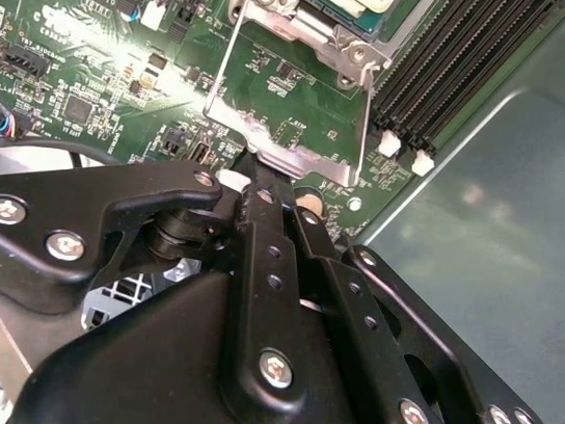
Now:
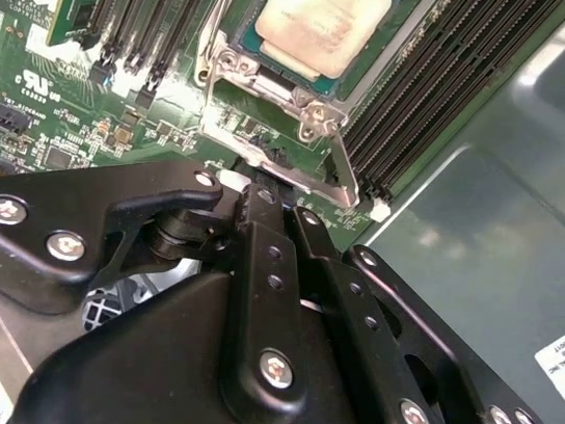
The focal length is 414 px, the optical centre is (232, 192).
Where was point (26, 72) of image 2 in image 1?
[46, 8]
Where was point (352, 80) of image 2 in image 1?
[398, 17]
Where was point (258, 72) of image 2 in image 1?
[297, 7]
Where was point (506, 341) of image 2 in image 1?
out of view
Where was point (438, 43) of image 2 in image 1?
out of view
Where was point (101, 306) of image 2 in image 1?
hidden
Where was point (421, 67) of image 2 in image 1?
[472, 2]
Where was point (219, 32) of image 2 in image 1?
out of view
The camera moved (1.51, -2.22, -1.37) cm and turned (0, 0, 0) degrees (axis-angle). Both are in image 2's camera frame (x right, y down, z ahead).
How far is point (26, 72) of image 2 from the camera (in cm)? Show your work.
In image 1: (46, 8)
Lens distortion: small
Corrected for the turn = (46, 8) rotated by (0, 0, 0) degrees = (46, 8)
Shift in y = 8 - 72 = -64 px
Pixels from centre = 8 - 192 = -184 px
Depth = (focal length * move down - pixels from centre * move ahead) / shift = (414 * (-2.22) - (-184) * (-1.37)) / (-64) = (-919.08 - 252.08) / (-64) = -1171.16 / (-64) = 18.3 cm
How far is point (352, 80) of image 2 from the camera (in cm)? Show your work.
In image 1: (398, 17)
Lens distortion: small
Corrected for the turn = (398, 17) rotated by (0, 0, 0) degrees = (398, 17)
Shift in y = 17 - 80 = -63 px
Pixels from centre = 17 - 192 = -175 px
Depth = (focal length * move down - pixels from centre * move ahead) / shift = (414 * (-2.22) - (-175) * (-1.37)) / (-63) = (-919.08 - 239.75) / (-63) = -1158.83 / (-63) = 18.4 cm
